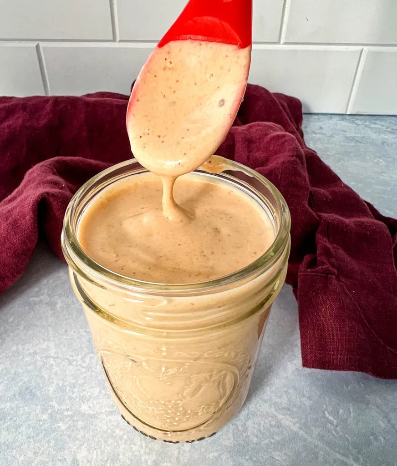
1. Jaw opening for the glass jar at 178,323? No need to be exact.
roughly 0.06 meters
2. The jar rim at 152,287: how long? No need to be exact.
roughly 0.07 meters
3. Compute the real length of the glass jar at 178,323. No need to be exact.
roughly 0.09 meters
